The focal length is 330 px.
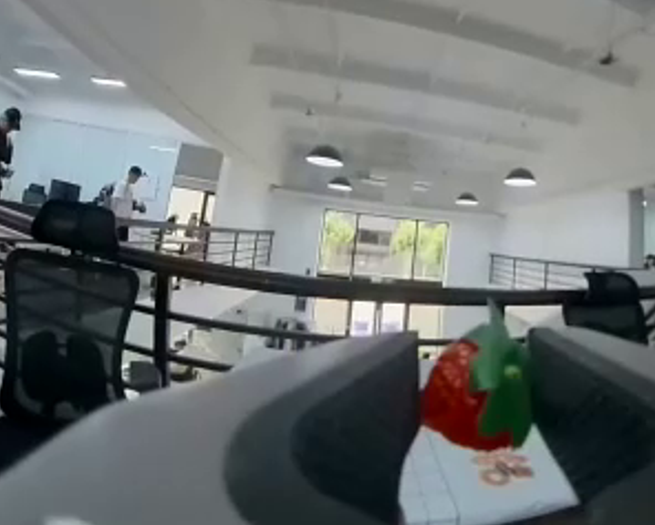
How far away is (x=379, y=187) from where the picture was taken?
6827 millimetres

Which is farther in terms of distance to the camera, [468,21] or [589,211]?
[589,211]

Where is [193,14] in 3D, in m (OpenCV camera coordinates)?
(-1.659, -2.457, 3.117)

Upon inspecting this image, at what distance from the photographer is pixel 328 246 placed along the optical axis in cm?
705.7

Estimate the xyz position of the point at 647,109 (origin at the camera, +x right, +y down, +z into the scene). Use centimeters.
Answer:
(415.3, -187.1, 270.2)

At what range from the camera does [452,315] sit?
7.404 metres

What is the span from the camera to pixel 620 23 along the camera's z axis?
1887mm

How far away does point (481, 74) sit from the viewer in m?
3.817

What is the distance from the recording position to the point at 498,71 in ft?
11.945

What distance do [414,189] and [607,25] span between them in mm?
4953

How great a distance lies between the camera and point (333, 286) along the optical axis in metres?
1.378

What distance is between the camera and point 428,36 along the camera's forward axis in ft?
10.767

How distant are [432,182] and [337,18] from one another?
4230 millimetres

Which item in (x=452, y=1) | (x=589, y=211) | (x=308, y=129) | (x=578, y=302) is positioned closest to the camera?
(x=578, y=302)

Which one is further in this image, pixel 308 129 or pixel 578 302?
pixel 308 129

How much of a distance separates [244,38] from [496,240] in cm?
613.5

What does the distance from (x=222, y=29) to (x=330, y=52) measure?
1.496 m

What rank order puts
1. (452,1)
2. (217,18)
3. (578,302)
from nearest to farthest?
(578,302) → (452,1) → (217,18)

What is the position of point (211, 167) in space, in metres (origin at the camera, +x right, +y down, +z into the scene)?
(-1.966, -1.461, 5.641)

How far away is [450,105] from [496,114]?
2.734ft

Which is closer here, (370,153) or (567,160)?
(567,160)

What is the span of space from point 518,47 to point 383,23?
1.681 m

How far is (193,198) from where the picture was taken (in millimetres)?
5702
